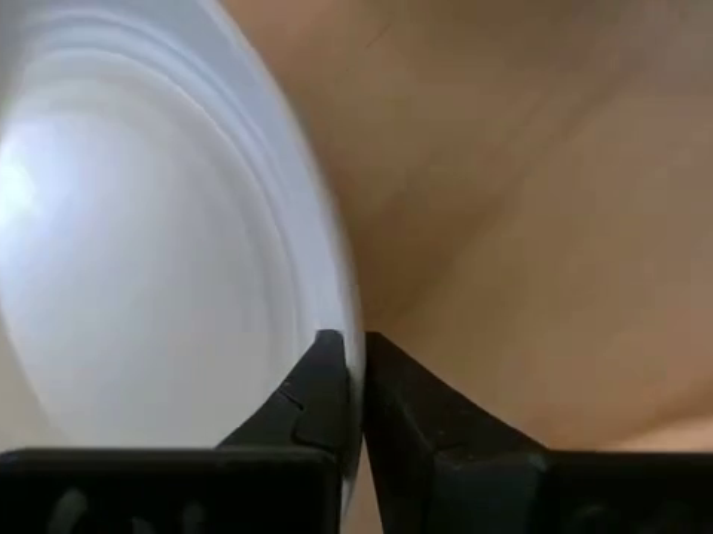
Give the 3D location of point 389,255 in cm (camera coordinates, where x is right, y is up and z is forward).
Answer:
(0.9, 0.3, 13.7)

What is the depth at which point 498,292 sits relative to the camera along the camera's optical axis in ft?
0.438

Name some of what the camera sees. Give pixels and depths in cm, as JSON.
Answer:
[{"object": "white-grey plate", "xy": [89, 252], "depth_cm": 15.0}]

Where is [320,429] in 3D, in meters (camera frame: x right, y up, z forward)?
(-0.005, -0.022, 0.063)

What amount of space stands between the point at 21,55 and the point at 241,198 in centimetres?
8.5

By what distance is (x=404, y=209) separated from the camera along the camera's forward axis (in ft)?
0.437

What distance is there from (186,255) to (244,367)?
0.037m

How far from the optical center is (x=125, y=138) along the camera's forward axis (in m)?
0.136

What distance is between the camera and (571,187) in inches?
4.90

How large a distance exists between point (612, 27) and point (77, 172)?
15.2 centimetres

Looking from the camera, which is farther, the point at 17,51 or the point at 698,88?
the point at 17,51

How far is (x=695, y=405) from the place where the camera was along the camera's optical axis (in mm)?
130

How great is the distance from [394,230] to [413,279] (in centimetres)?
1.5

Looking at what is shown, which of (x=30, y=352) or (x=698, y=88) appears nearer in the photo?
(x=698, y=88)

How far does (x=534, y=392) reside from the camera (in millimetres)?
137

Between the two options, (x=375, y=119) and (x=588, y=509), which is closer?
(x=588, y=509)

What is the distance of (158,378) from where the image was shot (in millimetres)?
151

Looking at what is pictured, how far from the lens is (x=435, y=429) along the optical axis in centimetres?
6.5
